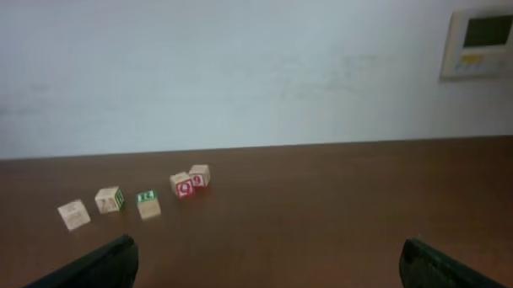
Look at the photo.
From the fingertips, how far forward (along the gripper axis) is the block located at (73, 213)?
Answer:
10.3 inches along the approach axis.
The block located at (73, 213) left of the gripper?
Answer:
yes
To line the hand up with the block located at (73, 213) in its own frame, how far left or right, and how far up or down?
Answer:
Move 11.6 inches left and 7.3 inches down.
